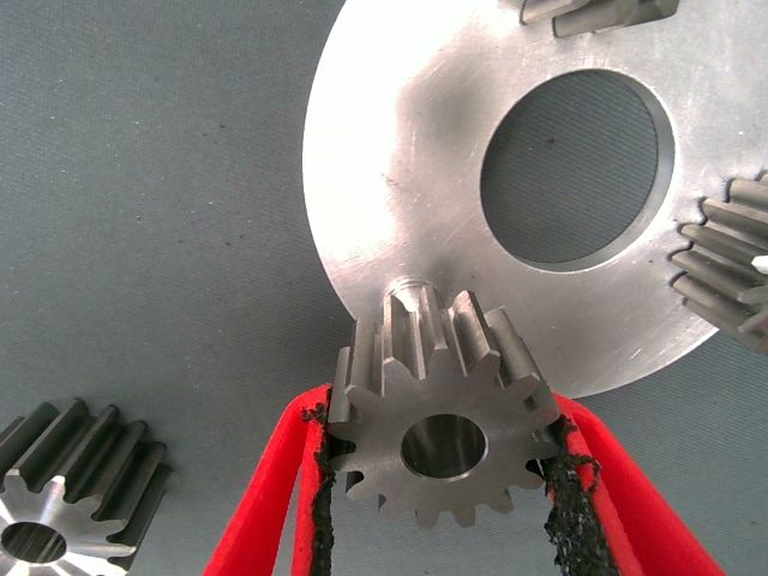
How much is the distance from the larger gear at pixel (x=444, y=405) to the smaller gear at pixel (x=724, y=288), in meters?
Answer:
Approx. 0.084 m.
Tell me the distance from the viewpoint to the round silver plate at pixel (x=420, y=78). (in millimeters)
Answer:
Approx. 107 mm.
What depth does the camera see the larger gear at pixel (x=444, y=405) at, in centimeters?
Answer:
Approx. 7.8 cm.
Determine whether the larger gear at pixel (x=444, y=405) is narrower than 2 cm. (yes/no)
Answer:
No.
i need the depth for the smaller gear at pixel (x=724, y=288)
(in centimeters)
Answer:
Approx. 11.4 cm.
